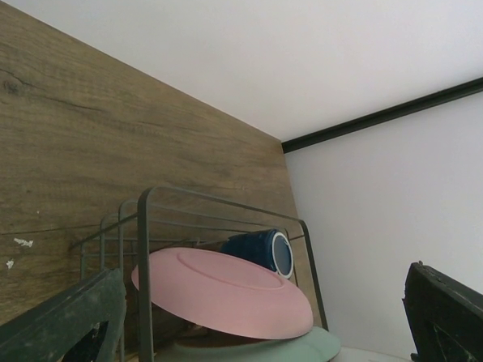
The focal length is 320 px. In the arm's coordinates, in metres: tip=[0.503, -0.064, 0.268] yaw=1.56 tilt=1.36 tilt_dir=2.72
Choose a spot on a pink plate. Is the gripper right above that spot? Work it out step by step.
Pink plate: at (222, 292)
Spot straight below the gripper: left of the picture
Gap right in the picture ≈ 0.151 m
Gap up in the picture ≈ 0.058 m
Picture right, in the arm's axes = (cos(yaw), sin(yaw)) = (cos(1.56), sin(1.56)) = (0.011, 1.000)
Picture up, in the arm's axes = (-sin(yaw), cos(yaw)) = (-1.000, 0.011)
Move = gap right × picture right + gap up × picture up = 0.151 × (0.011, 1.000) + 0.058 × (-1.000, 0.011) = (-0.056, 0.152) m
Target = tip + move = (0.503, -0.064) + (-0.056, 0.152) = (0.447, 0.088) m
Distance to move = √((-0.056)² + 0.152²) = 0.162 m
Lined up (within 0.02 m)? 0.162 ≥ 0.02, so no
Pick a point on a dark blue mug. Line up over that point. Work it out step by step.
Dark blue mug: at (267, 249)
Spot straight below the gripper: left of the picture
Gap right in the picture ≈ 0.306 m
Gap up in the picture ≈ 0.169 m
Picture right, in the arm's axes = (cos(yaw), sin(yaw)) = (cos(1.56), sin(1.56)) = (0.011, 1.000)
Picture up, in the arm's axes = (-sin(yaw), cos(yaw)) = (-1.000, 0.011)
Move = gap right × picture right + gap up × picture up = 0.306 × (0.011, 1.000) + 0.169 × (-1.000, 0.011) = (-0.166, 0.308) m
Target = tip + move = (0.503, -0.064) + (-0.166, 0.308) = (0.337, 0.244) m
Distance to move = √((-0.166)² + 0.308²) = 0.350 m
Lined up to begin with (within 0.02 m)? 0.350 ≥ 0.02, so no
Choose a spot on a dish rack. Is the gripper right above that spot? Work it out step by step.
Dish rack: at (182, 216)
Spot straight below the gripper: left of the picture
Gap right in the picture ≈ 0.216 m
Gap up in the picture ≈ 0.204 m
Picture right, in the arm's axes = (cos(yaw), sin(yaw)) = (cos(1.56), sin(1.56)) = (0.011, 1.000)
Picture up, in the arm's axes = (-sin(yaw), cos(yaw)) = (-1.000, 0.011)
Move = gap right × picture right + gap up × picture up = 0.216 × (0.011, 1.000) + 0.204 × (-1.000, 0.011) = (-0.202, 0.218) m
Target = tip + move = (0.503, -0.064) + (-0.202, 0.218) = (0.301, 0.154) m
Distance to move = √((-0.202)² + 0.218²) = 0.297 m
Lined up (within 0.02 m)? 0.297 ≥ 0.02, so no
